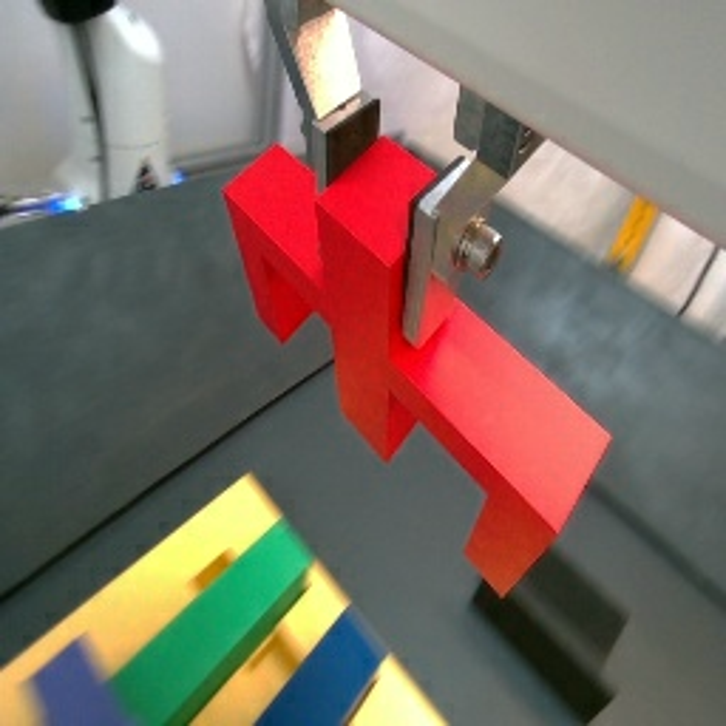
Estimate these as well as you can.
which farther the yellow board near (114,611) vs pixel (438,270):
The yellow board near (114,611).
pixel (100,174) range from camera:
56 cm.
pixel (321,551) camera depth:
44 cm.
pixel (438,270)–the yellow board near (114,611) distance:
31 cm.
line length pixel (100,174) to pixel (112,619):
43 cm.
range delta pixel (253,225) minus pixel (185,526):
-18 cm.
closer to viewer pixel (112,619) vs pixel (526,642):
Pixel (112,619).
